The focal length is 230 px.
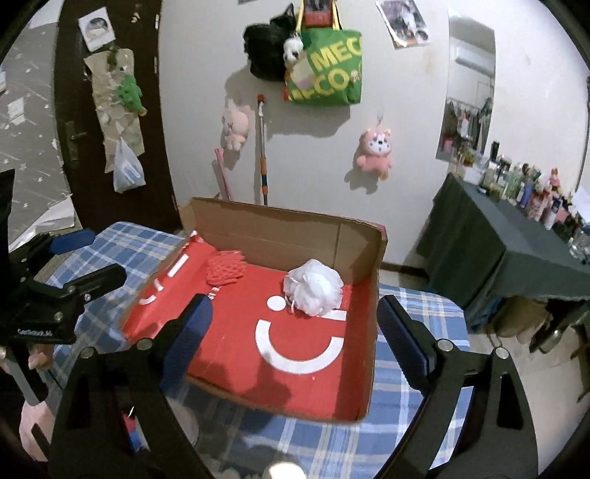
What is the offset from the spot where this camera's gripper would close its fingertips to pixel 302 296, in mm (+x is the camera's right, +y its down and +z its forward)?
(13, 58, 214)

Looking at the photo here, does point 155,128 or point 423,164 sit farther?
point 155,128

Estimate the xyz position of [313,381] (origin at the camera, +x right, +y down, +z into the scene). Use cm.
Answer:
(2.8, 20.2, 26.5)

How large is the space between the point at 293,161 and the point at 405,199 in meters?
0.667

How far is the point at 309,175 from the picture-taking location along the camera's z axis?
4.140 feet

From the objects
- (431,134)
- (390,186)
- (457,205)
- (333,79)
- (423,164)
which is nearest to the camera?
(333,79)

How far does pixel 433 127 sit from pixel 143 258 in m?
1.296

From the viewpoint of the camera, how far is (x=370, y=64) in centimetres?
82.1

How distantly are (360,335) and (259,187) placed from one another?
122.3 cm

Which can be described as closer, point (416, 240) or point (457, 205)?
point (457, 205)

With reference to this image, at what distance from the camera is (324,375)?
0.273 metres

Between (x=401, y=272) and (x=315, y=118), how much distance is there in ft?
3.777

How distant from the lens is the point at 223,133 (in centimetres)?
125.4

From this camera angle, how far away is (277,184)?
4.434 feet

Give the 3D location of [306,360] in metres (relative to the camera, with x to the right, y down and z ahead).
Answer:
(0.020, 0.182, 0.295)

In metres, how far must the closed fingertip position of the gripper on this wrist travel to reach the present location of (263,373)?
0.218

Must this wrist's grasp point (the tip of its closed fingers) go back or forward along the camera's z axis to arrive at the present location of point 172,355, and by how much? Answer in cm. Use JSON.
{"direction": "back", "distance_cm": 6.2}

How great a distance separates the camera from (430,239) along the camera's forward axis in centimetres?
112.1

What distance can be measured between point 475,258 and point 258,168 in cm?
121.7

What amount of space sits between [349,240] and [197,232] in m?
0.301

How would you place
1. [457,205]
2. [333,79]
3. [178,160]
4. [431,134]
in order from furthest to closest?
[178,160], [431,134], [457,205], [333,79]

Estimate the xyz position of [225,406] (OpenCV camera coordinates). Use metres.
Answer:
(-0.090, 0.228, 0.230)

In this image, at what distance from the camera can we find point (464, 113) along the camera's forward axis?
0.784m

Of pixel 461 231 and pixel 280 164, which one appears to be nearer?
pixel 461 231

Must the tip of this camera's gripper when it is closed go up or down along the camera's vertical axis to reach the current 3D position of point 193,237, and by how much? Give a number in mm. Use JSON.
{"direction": "up", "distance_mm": 32}

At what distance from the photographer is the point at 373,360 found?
22.4 cm

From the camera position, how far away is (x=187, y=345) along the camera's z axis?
7.9 cm
